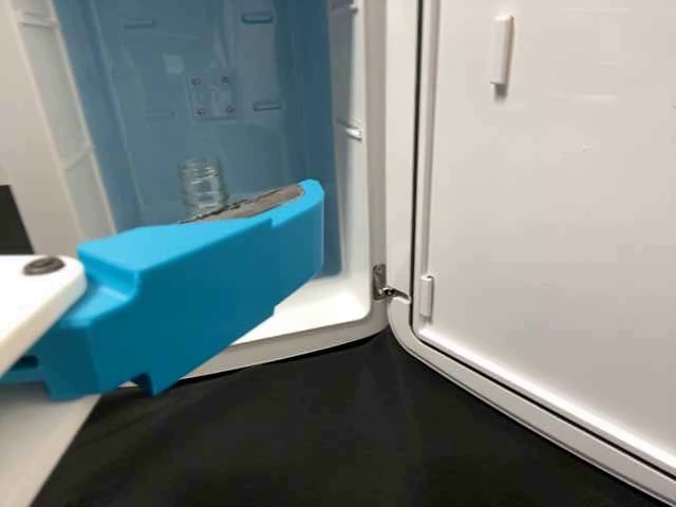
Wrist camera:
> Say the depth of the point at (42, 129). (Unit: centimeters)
Maybe 29.0 centimeters.
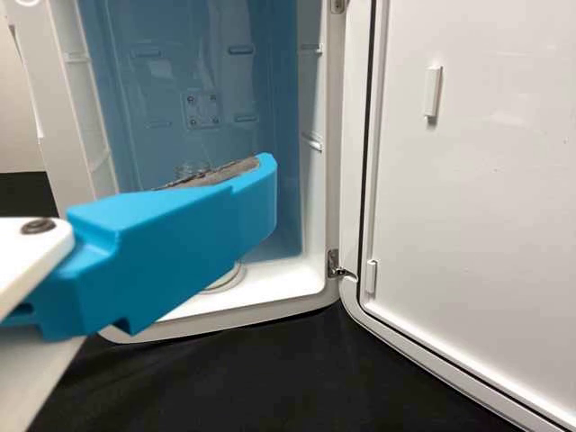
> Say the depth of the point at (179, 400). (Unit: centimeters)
Maybe 34.6 centimeters.
